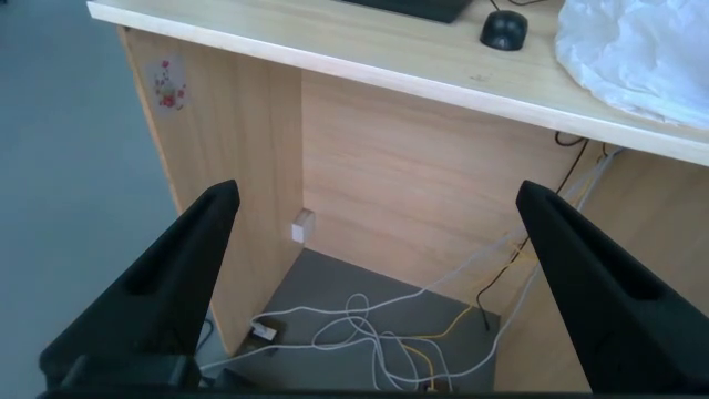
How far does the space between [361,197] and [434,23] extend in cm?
66.8

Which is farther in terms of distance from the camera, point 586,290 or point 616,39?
point 616,39

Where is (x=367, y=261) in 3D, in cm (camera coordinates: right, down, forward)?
(5.0, 18.8, 126.1)

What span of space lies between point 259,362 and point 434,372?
0.515 metres

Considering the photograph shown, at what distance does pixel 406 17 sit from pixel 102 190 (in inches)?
54.96

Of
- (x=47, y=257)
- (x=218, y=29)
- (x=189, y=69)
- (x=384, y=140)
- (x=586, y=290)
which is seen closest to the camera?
(x=586, y=290)

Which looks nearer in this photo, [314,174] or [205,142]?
[205,142]

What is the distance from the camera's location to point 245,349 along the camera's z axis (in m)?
1.105

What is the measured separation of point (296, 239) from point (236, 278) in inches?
10.82

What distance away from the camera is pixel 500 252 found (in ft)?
3.375

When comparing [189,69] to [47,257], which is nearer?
[189,69]

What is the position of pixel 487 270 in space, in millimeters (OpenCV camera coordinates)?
(404, 193, 1089)

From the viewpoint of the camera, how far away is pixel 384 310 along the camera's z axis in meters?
1.177

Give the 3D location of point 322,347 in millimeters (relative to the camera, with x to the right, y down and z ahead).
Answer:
(-90, 427, 1104)

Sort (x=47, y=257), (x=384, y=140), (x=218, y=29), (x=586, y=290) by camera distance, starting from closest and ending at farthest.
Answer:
(x=586, y=290) → (x=218, y=29) → (x=384, y=140) → (x=47, y=257)

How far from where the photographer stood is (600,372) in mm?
87

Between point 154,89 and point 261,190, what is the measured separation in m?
0.404

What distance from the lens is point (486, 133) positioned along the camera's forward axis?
0.831 m

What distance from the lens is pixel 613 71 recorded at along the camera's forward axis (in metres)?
0.344

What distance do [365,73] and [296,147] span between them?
0.679 metres

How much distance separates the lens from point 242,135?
29.36 inches

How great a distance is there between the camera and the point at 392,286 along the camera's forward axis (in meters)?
1.228

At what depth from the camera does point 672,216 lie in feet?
1.765
